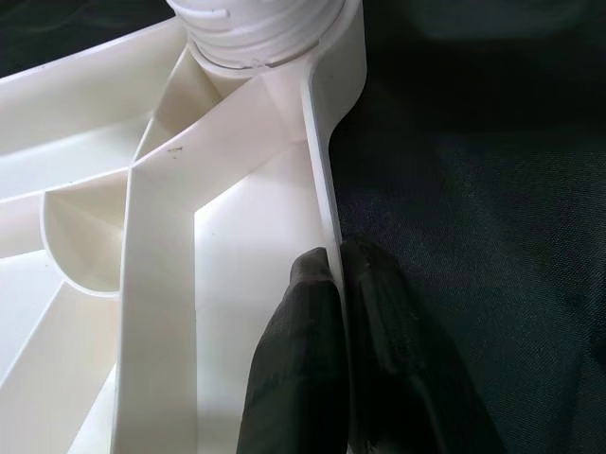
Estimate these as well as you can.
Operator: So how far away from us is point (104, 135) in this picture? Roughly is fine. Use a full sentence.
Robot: The distance between the camera and point (104, 135) comes out to 196 mm.
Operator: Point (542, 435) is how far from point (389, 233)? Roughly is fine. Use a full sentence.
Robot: The estimated distance from point (542, 435) to point (389, 233) is 68 mm.
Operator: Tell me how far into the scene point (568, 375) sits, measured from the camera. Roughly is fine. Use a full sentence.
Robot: Point (568, 375) is at a depth of 103 mm.
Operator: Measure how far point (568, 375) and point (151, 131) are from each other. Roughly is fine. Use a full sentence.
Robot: The distance of point (568, 375) from point (151, 131) is about 153 mm.
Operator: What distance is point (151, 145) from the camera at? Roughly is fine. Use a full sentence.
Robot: From the viewpoint of this photo, point (151, 145) is 140 mm away.
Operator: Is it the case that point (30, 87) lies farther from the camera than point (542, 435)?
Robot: Yes.
